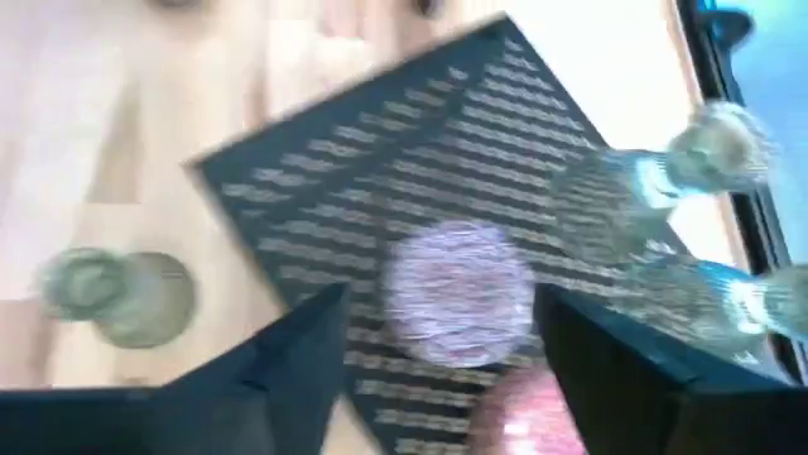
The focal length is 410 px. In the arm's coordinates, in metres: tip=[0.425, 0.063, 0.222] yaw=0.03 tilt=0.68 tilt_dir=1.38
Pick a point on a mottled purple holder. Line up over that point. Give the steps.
Mottled purple holder: pixel (457, 285)
Where the gripper would land: (414, 318)
Gap right in the picture ~ 0.017 m
Gap up in the picture ~ 0.013 m
Picture right, in the arm's axes = (cos(yaw), sin(yaw)) = (cos(0.03), sin(0.03)) = (1.000, 0.030)
Picture up, in the arm's axes = (-sin(yaw), cos(yaw)) = (-0.030, 1.000)
Move = gap right * picture right + gap up * picture up = 0.017 * (1.000, 0.030) + 0.013 * (-0.030, 1.000) = (0.017, 0.014) m
Goal = tip + move = (0.425, 0.063) + (0.017, 0.014) = (0.442, 0.077) m
Length of the move = sqrt(0.017**2 + 0.014**2) = 0.022 m
Lined up before the move (within 0.02 m)? 0.022 >= 0.02, so no
